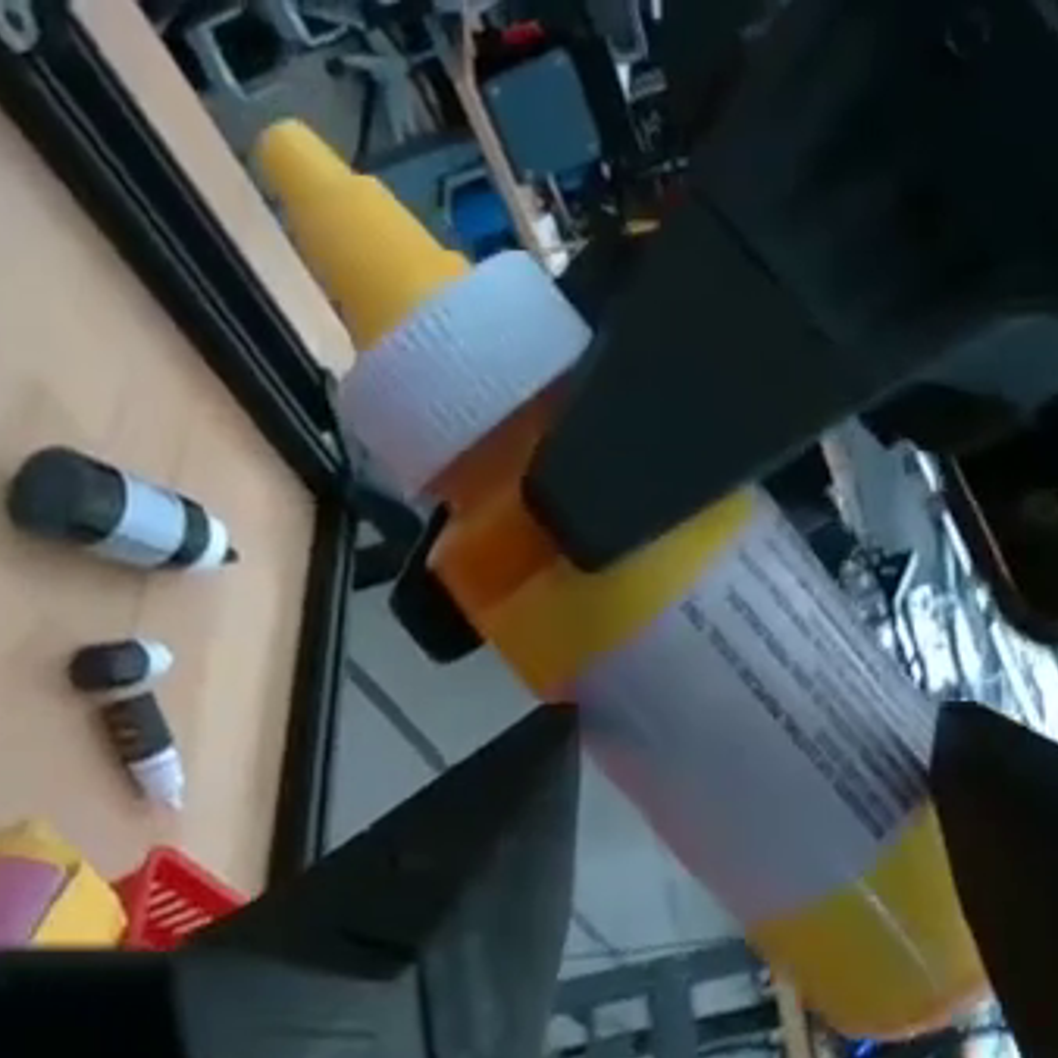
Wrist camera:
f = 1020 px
- Suppose a laser rangefinder on the camera measures both. Which reflection returns later, the white cap at (x=496, y=333) or the small bottle at (x=76, y=502)?
- the small bottle
- Does nudging the white cap at (x=496, y=333) on its left side, as the camera sees it, move it farther or closer, relative to the small bottle at (x=76, y=502)?
- farther
- If the image were rotated 180 degrees, which side of the small bottle at (x=76, y=502) would the white cap at (x=496, y=333) be on, left or right?
- left
